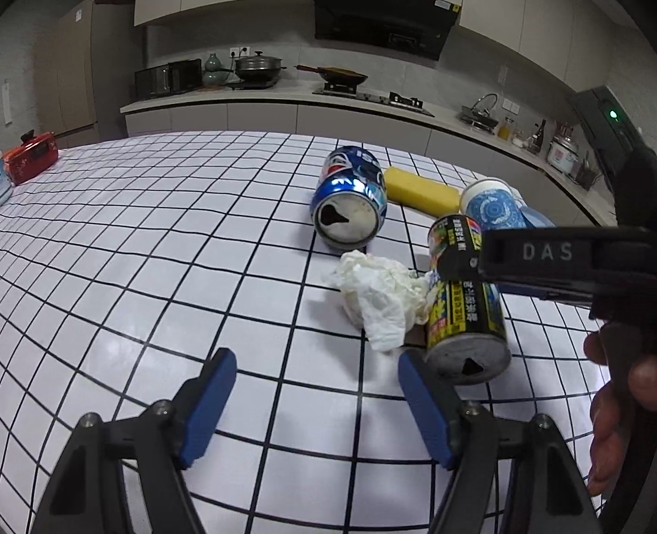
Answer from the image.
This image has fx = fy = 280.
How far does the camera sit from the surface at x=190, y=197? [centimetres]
27.7cm
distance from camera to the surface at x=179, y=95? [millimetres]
1407mm
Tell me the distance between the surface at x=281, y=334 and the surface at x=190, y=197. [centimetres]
20.7cm
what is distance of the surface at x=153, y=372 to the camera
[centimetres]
13.2cm
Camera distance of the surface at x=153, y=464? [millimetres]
43mm
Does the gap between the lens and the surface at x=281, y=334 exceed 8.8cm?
Yep
